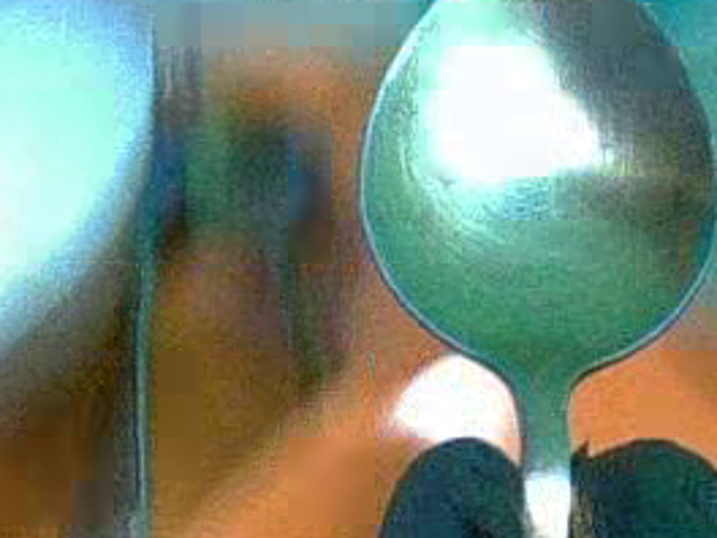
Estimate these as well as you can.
- depth from camera for pixel (468, 216)
[cm]
- It's 12.6 cm away.
- What's the camera's distance to pixel (715, 498), in cm?
- Depth: 8.3 cm.
- is the camera less than 9 cm away from pixel (476, 341)
- no
